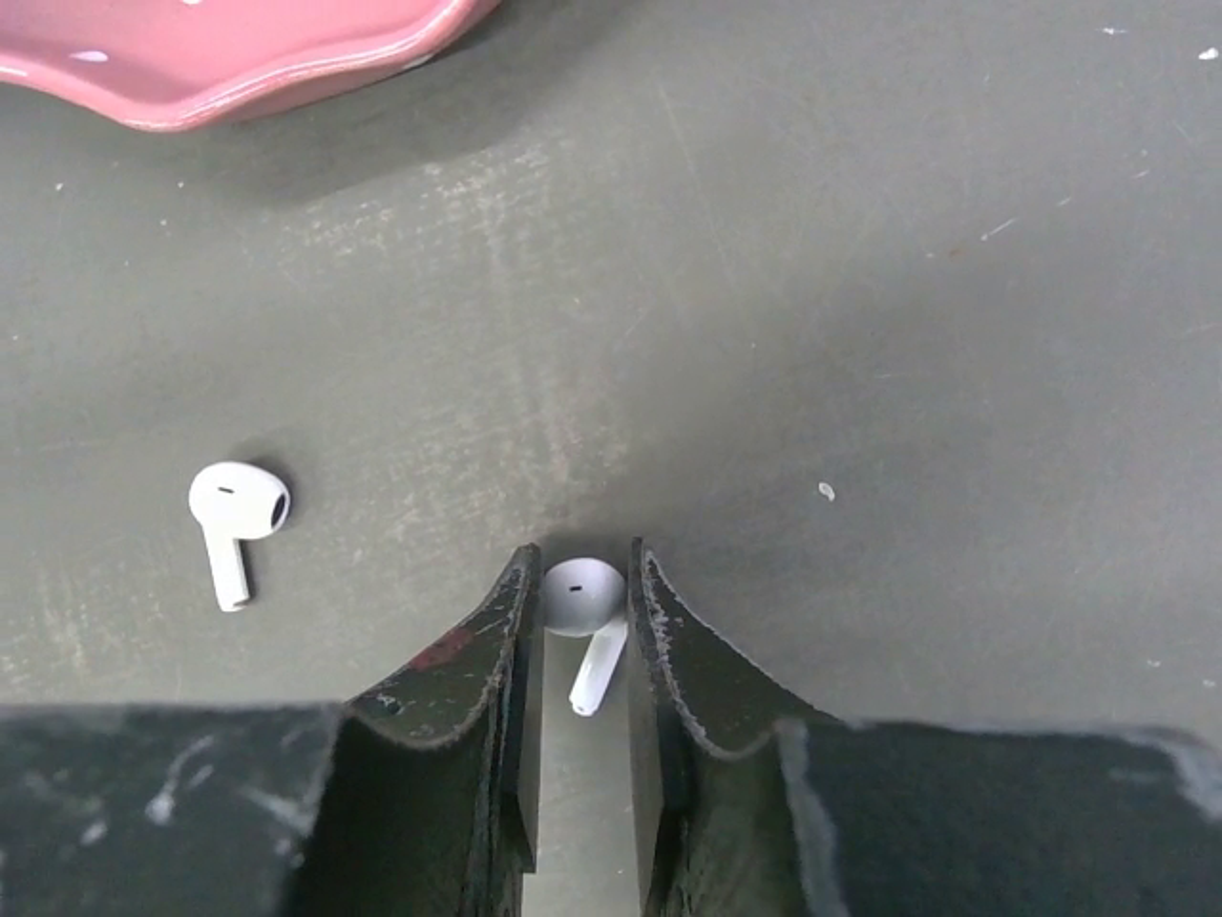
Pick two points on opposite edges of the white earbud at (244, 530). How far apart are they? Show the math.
True span ≈ 1.8 cm
Edges: (206, 542), (285, 519)
Span in the image = √((285 - 206)² + (542 - 519)²) = 82 px
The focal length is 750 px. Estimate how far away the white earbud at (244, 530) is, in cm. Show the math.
Distance = focal length × true span / span in the image = 750 × 1.8 / 82 = 16.5 cm
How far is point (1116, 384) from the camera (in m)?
0.14
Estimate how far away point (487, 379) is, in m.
0.15
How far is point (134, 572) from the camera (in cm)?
16.5
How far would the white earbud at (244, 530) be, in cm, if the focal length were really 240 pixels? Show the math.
Distance = focal length × true span / span in the image = 240 × 1.8 / 82 = 5.3 cm
